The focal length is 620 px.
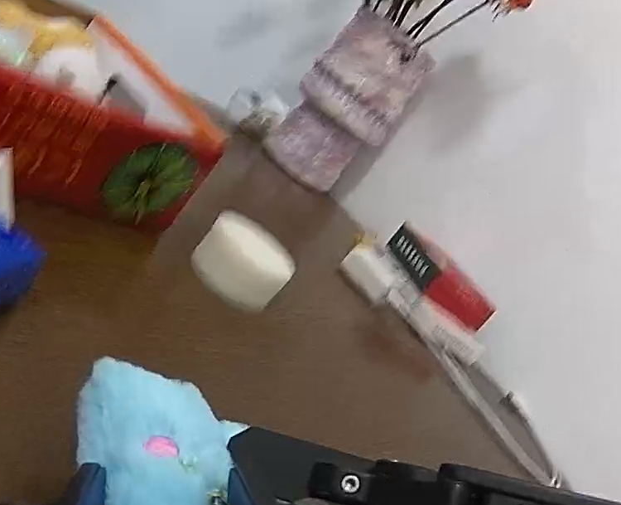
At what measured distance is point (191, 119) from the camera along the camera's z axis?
0.383 metres

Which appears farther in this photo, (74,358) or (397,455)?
(397,455)

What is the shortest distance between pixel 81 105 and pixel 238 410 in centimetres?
16.5

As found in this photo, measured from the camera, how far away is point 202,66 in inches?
43.44

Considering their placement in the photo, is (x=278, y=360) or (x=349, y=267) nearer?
(x=278, y=360)

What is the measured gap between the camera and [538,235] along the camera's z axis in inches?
28.17

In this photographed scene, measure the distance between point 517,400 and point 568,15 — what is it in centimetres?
49.0

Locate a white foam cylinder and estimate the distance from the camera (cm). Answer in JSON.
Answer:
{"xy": [244, 259], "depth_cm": 37.0}

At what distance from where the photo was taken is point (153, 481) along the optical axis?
13.6 cm

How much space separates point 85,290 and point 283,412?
120mm

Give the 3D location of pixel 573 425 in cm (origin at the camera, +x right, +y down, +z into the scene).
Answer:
(30.9, 18.3, 64.6)

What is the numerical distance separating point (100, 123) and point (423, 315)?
0.418 metres

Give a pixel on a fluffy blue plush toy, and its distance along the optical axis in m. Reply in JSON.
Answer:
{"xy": [166, 504], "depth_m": 0.133}

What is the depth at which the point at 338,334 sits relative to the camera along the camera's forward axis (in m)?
0.461

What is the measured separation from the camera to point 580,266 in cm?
67.8

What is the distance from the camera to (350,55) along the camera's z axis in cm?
75.5

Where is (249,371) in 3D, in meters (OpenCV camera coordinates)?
(-0.032, 0.063, 0.322)

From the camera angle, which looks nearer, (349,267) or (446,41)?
(349,267)

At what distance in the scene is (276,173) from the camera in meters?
0.752
